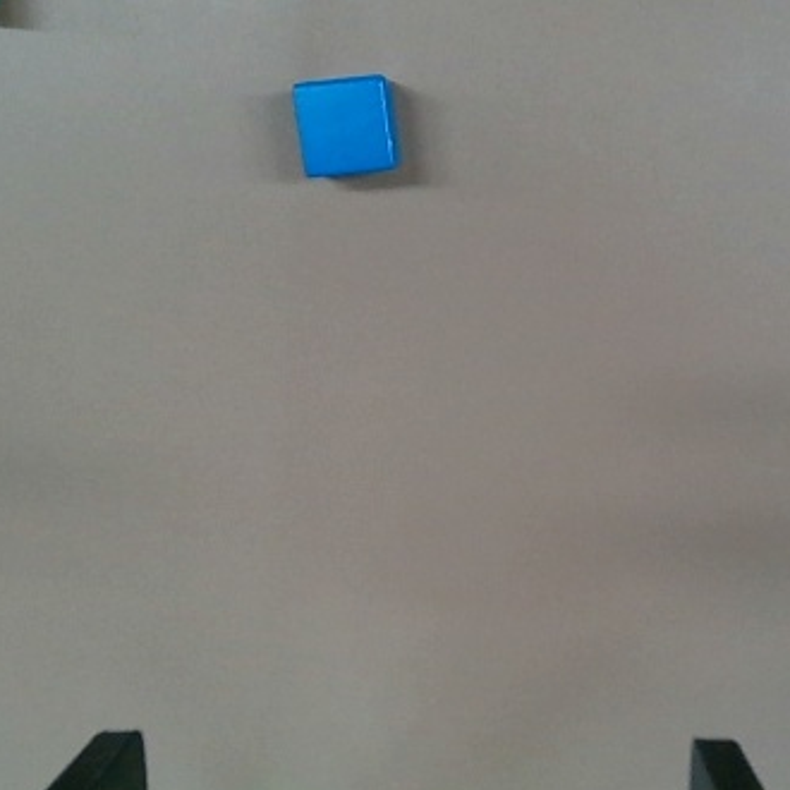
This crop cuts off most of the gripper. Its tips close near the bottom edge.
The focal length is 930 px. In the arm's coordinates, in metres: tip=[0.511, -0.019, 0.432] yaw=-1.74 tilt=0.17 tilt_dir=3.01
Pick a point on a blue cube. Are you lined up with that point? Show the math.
Blue cube: pixel (348, 128)
Where the gripper would land: (459, 325)
Gap right in the image ≈ -0.057 m
Gap up in the image ≈ 0.118 m
Image right, in the arm's axes = (cos(yaw), sin(yaw)) = (cos(-1.74), sin(-1.74)) = (-0.168, -0.986)
Image up, in the arm's axes = (-sin(yaw), cos(yaw)) = (0.986, -0.168)
Move = gap right × image right + gap up × image up = -0.057 × (-0.168, -0.986) + 0.118 × (0.986, -0.168) = (0.126, 0.036) m
New position = tip + move = (0.511, -0.019) + (0.126, 0.036) = (0.637, 0.017) m
Distance to move = √(0.126² + 0.036²) = 0.131 m
Lined up (within 0.02 m)? 0.131 ≥ 0.02, so no
